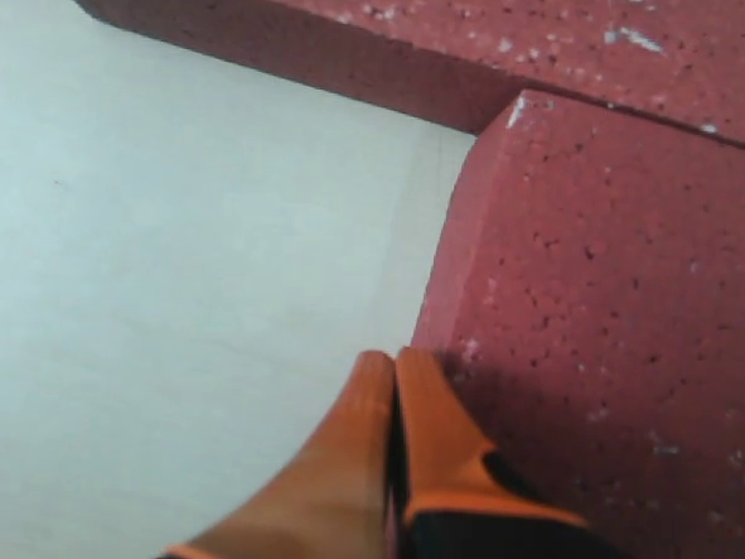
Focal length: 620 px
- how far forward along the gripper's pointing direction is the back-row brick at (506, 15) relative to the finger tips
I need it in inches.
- 1.3 inches
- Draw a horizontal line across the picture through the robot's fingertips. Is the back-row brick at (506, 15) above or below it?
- above
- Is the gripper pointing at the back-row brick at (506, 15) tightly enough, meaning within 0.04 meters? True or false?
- false
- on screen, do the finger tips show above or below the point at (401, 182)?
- below
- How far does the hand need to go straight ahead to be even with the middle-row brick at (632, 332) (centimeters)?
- 0.7 centimeters
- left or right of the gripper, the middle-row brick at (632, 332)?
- right
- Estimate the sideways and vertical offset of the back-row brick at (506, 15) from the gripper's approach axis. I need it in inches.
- right: 0.9 inches, up: 2.7 inches
